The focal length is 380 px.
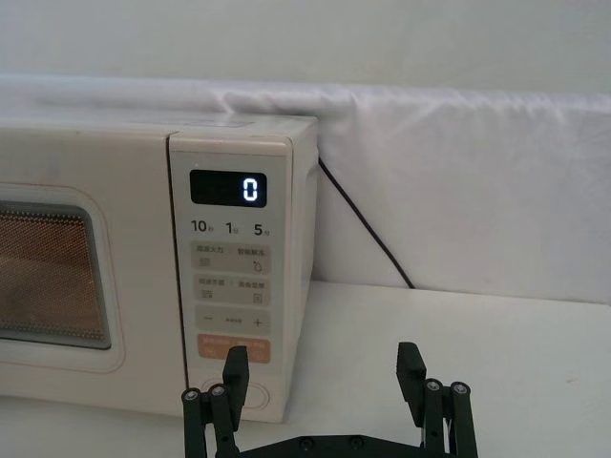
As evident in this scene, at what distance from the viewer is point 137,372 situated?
32.7 cm

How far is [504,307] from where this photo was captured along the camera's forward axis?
563 mm

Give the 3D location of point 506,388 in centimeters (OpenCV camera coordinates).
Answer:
(21.9, 17.1, 40.5)

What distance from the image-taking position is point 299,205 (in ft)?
1.01

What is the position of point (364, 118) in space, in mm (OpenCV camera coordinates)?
(82, -156, 519)

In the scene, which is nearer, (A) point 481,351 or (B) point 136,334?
(B) point 136,334

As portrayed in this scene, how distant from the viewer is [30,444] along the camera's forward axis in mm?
316

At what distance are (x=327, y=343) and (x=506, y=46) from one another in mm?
511

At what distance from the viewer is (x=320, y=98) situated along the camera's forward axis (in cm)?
51.4

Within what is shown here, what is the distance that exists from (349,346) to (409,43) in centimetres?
46.1

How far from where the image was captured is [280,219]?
0.26m

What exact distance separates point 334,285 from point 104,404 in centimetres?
35.8

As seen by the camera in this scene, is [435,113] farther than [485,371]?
Yes

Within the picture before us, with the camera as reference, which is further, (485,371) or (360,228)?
(360,228)

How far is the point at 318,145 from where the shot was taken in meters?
0.54

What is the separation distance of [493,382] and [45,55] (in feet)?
2.74

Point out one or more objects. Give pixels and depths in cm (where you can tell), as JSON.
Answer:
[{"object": "black cable", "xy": [370, 230]}, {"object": "panel display", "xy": [250, 189], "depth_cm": 25.6}, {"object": "orange rectangular button", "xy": [213, 346], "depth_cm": 30.5}]

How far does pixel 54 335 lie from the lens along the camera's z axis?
324 mm
